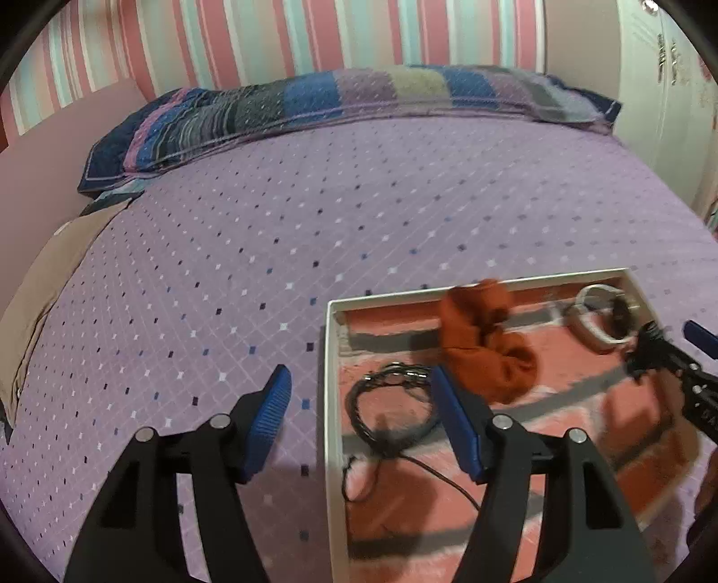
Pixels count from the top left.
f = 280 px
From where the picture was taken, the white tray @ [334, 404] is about 0.162 m away.
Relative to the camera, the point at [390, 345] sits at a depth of 0.216 m.
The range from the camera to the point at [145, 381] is 0.213 m.
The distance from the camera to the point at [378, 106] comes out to 0.644 m.
